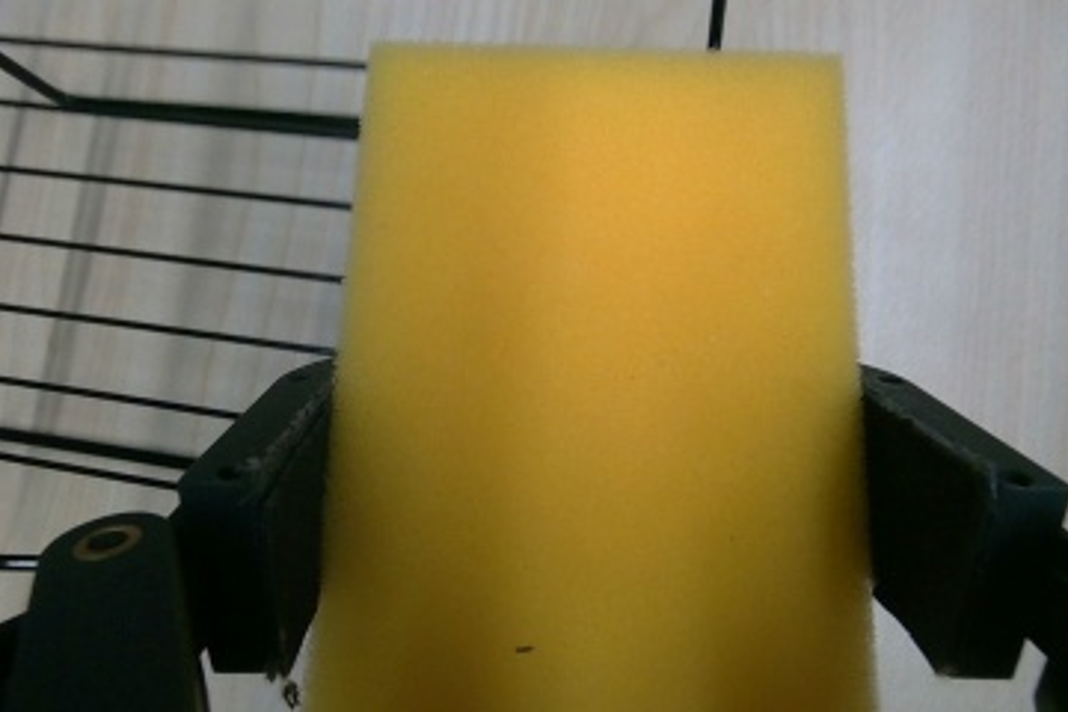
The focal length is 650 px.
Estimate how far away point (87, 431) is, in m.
0.19
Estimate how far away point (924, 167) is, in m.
0.18
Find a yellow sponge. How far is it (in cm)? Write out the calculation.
Position in the image: (594, 535)
Edge pixels: (339, 378), (855, 378)
Apparent size = 855 − 339 = 516 px
Real size ≈ 6.7 cm
Distance = focal length × real size ÷ apparent size = 650 × 6.7 ÷ 516 = 8.4 cm
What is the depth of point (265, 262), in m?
0.19
